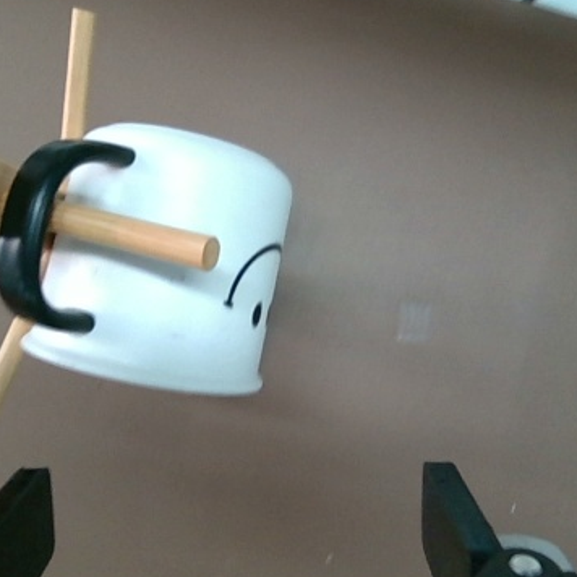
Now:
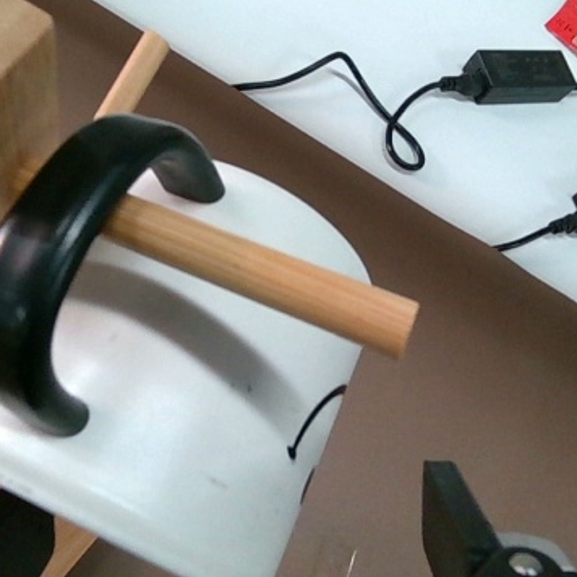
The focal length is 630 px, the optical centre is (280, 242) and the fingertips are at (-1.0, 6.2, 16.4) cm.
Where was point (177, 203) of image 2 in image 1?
[109, 172]
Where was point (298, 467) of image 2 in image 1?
[238, 309]
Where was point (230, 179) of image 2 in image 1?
[143, 142]
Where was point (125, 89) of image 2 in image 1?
[75, 72]
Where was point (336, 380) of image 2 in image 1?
[260, 242]
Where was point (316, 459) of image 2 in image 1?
[261, 297]
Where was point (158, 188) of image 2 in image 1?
[95, 166]
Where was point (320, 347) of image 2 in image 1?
[239, 227]
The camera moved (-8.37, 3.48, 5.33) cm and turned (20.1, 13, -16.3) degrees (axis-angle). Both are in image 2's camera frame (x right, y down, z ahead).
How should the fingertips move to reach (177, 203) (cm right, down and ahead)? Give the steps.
In image 1: (109, 172)
Lens distortion: small
With the camera's turn undone = (109, 172) rotated by (-20.1, -13, 16.3) degrees = (-62, 325)
Shift in x = -62 − 177 = -239 px
Pixels from centre = -62 − 280 = -342 px
Depth = (focal length × move right − pixels from centre × move ahead) ÷ shift = (630 × (-8.37) − (-342) × 5.33) ÷ (-239) = (-5273.1 − (-1822.86)) ÷ (-239) = -3450.24 ÷ (-239) = 14.4 cm
Right of the camera = (x − centre x) × depth ÷ focal length = (177 − 280) × 14.4 ÷ 630 = -2.4 cm
Down from the camera = (y − centre y) × depth ÷ focal length = (203 − 242) × 14.4 ÷ 630 = -0.9 cm
Offset = (right, down, depth) − fingertips = (-2.4, -0.9, 14.4) − (-1.0, 6.2, 16.4) = (-1.4, -7.1, -2.0) cm
Is that point where the fingertips would close? no
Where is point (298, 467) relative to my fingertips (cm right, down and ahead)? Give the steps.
In image 1: (238, 309)
Lens distortion: small
With the camera's turn undone = (238, 309) rotated by (-20.1, -13, 16.3) degrees = (22, 519)
Shift in x = 22 − 298 = -276 px
Pixels from centre = 22 − 280 = -258 px
Depth = (focal length × move right − pixels from centre × move ahead) ÷ shift = (630 × (-8.37) − (-258) × 5.33) ÷ (-276) = (-5273.1 − (-1375.14)) ÷ (-276) = -3897.96 ÷ (-276) = 14.1 cm
Right of the camera = (x − centre x) × depth ÷ focal length = (298 − 280) × 14.1 ÷ 630 = 0.4 cm
Down from the camera = (y − centre y) × depth ÷ focal length = (467 − 242) × 14.1 ÷ 630 = 5.0 cm
Offset = (right, down, depth) − fingertips = (0.4, 5.0, 14.1) − (-1.0, 6.2, 16.4) = (1.4, -1.2, -2.3) cm
Is that point where the fingertips would close? maybe
